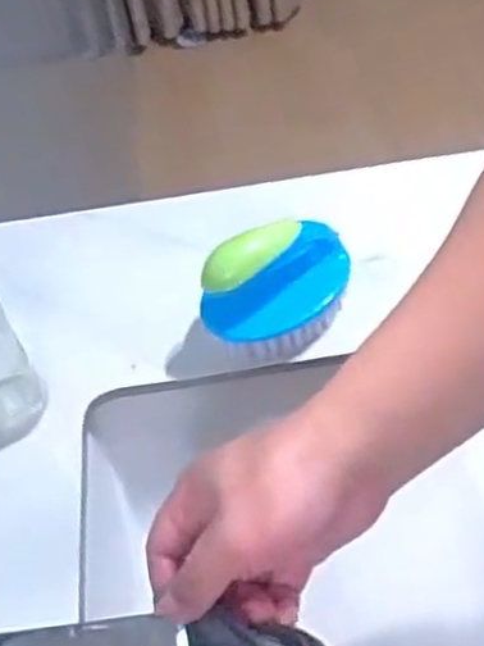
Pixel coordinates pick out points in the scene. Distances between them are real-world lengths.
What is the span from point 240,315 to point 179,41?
1.640 m

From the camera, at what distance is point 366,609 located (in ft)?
1.952

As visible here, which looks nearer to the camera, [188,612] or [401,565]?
[188,612]

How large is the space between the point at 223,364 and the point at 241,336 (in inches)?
1.25

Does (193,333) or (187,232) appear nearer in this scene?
(193,333)

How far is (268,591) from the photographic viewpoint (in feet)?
1.388

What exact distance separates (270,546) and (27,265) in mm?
339

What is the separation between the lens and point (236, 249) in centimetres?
54.4

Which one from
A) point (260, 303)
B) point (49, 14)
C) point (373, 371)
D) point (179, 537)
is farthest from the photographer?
point (49, 14)

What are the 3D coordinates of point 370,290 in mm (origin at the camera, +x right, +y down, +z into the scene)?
(95, -24, 645)

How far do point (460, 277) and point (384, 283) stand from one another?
28.6 cm

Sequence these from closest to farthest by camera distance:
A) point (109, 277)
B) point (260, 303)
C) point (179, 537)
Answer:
point (179, 537)
point (260, 303)
point (109, 277)

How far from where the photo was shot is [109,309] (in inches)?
25.01

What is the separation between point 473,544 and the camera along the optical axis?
0.569 m

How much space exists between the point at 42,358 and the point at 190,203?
163 millimetres

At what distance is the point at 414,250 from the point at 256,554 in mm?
322

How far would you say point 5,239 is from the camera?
2.148 ft

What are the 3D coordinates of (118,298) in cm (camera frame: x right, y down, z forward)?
(-9.0, -1.9, 63.8)

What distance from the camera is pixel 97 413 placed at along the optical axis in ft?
1.905

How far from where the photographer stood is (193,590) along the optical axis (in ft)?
1.317

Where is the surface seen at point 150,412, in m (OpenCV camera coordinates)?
(-0.061, 0.059, 0.587)

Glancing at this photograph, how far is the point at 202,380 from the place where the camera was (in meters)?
0.582

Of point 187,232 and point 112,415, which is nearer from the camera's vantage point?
point 112,415
